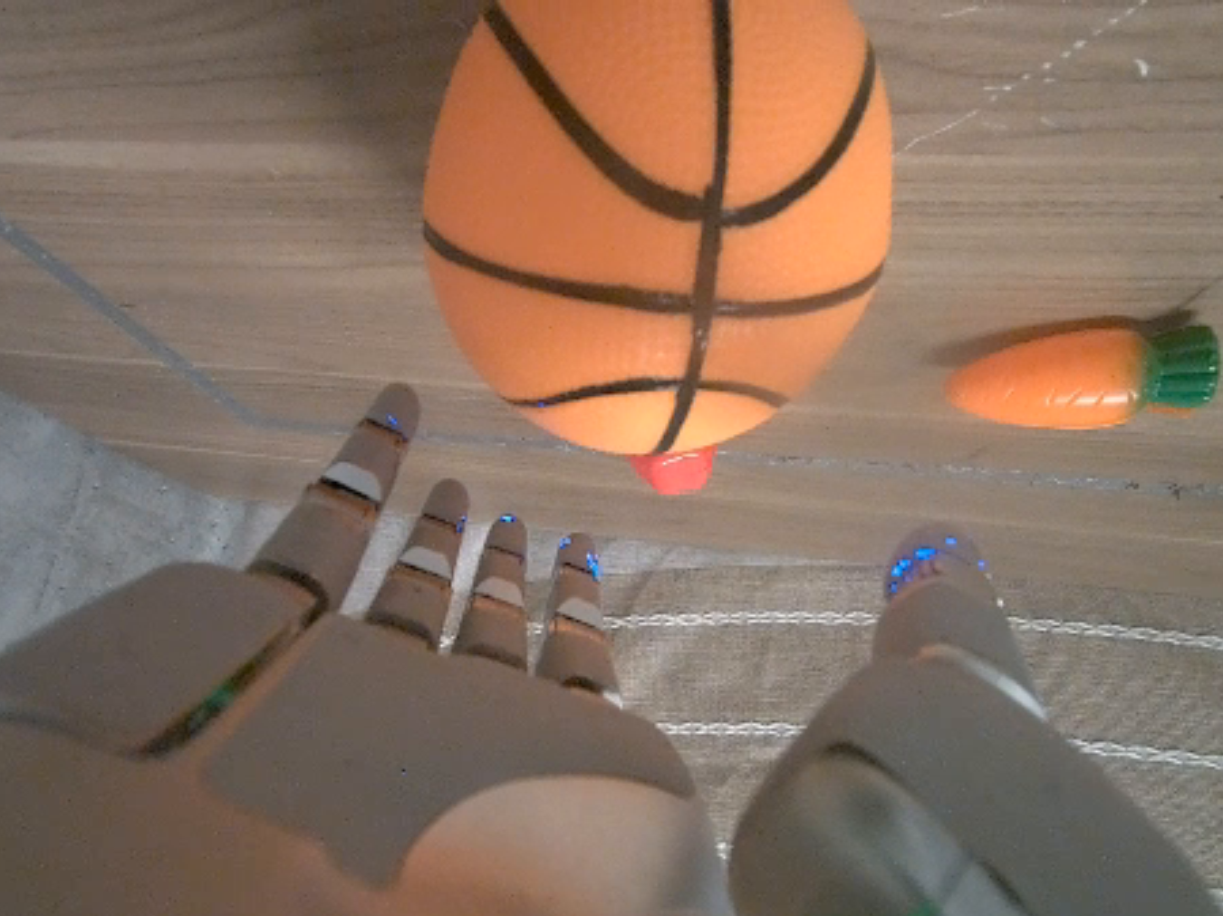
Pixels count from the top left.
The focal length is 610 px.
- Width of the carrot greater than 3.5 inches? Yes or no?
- No.
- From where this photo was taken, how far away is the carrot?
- 10.6 inches.
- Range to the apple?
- 13.3 inches.
